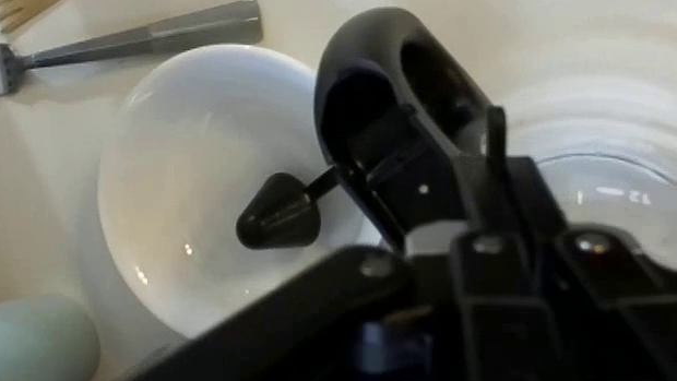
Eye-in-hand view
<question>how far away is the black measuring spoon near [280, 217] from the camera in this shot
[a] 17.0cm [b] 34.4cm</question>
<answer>b</answer>
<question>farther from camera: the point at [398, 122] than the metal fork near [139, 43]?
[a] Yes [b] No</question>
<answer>b</answer>
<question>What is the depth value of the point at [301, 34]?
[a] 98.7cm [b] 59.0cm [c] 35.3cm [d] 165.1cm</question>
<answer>c</answer>
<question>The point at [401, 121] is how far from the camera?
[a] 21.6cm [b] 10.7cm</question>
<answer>a</answer>
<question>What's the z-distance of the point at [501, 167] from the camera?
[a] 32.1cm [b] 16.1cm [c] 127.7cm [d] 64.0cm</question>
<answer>b</answer>
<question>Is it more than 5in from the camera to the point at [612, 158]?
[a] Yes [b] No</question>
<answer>a</answer>
